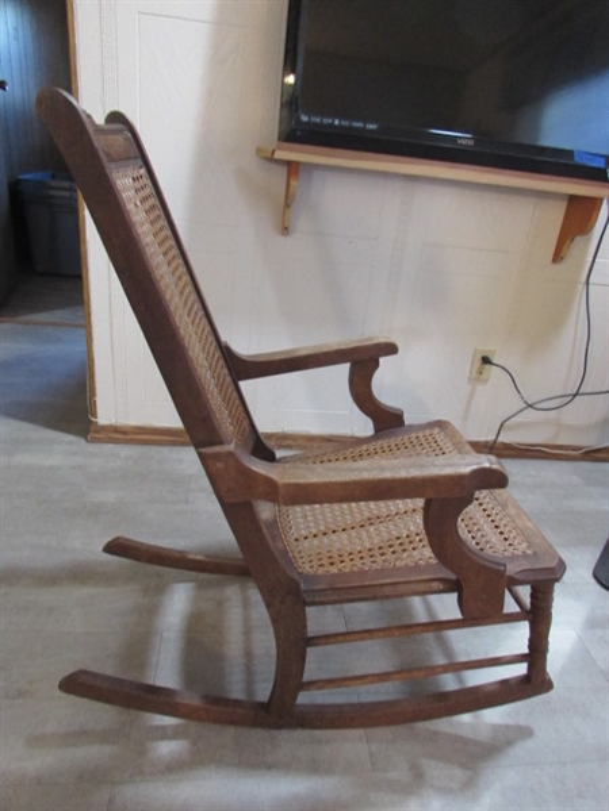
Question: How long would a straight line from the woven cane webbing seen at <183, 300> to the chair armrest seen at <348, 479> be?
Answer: 1.3 ft

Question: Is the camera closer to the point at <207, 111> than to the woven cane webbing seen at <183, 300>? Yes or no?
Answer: no

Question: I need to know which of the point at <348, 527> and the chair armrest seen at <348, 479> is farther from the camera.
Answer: the point at <348, 527>

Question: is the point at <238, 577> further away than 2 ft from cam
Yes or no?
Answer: yes

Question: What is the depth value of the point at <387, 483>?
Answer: 3.3 ft

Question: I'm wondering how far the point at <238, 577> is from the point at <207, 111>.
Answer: 3.4 ft

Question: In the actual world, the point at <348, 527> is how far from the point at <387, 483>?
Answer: 0.9 ft

